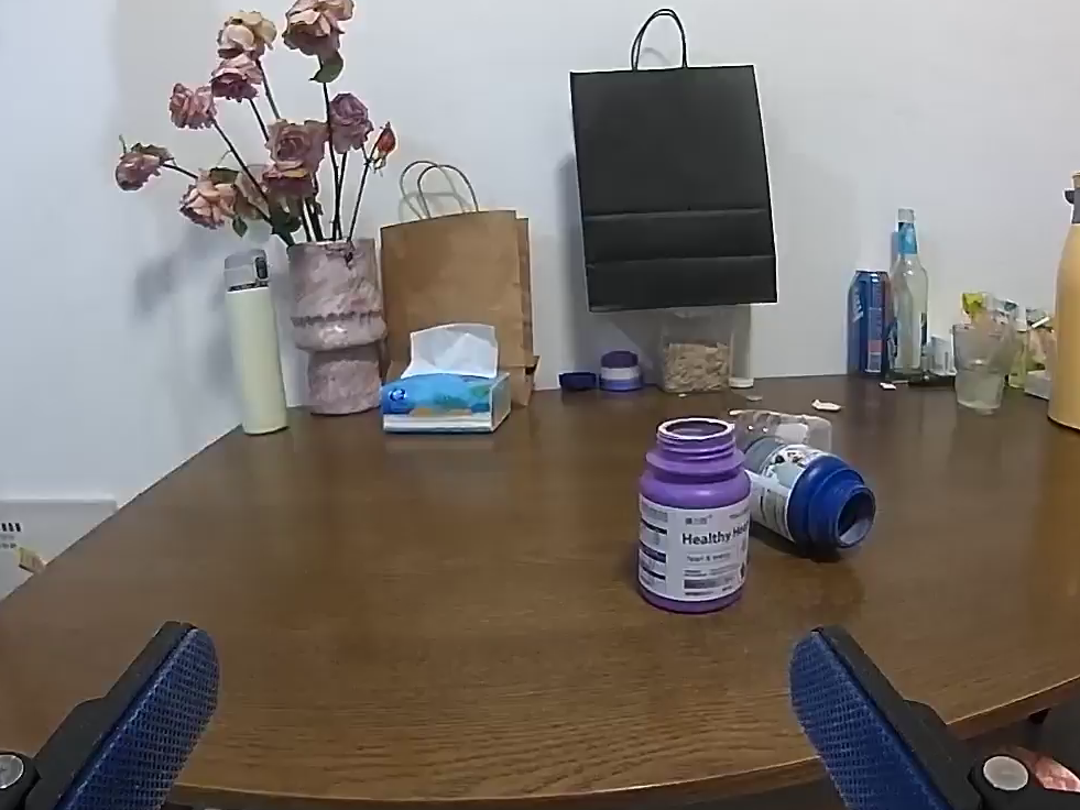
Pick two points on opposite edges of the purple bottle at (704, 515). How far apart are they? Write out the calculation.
True size: about 6.2 cm
Edge pixels: (640, 514), (750, 516)
Size in the image = sqrt((750 - 640)^2 + (516 - 514)^2) = 110 px
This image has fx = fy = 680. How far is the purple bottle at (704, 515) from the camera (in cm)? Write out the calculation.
Distance = focal length * true size / size in the image = 680 * 6.2 / 110 = 38.3 cm
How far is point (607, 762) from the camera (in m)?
0.255
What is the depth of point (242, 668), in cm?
33.3
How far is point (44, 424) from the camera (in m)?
1.065
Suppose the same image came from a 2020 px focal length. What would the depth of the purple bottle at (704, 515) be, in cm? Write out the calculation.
Distance = focal length * true size / size in the image = 2020 * 6.2 / 110 = 113.9 cm
